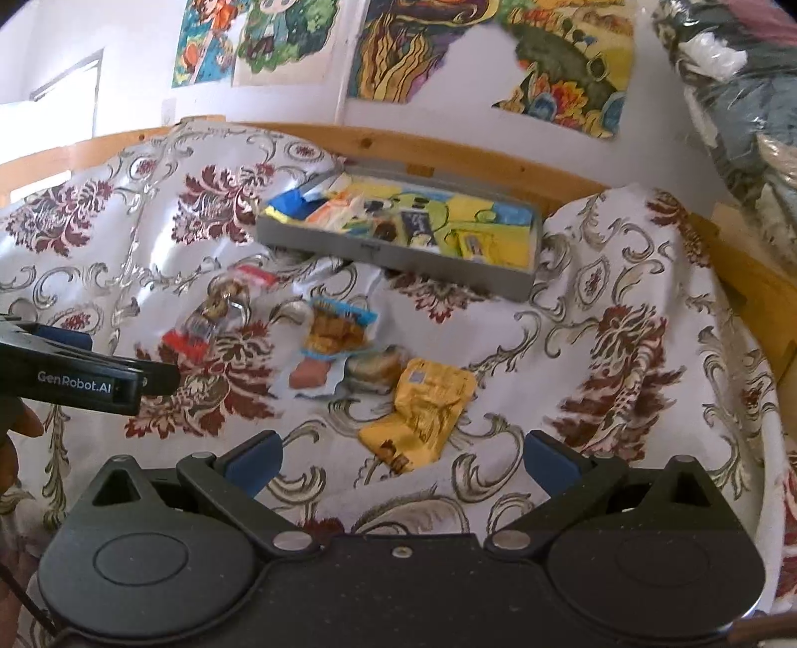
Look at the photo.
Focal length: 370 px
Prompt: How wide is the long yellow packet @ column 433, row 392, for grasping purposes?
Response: About 2.1 inches, judging by the image.

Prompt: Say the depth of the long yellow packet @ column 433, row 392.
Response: 11.5 inches or so.

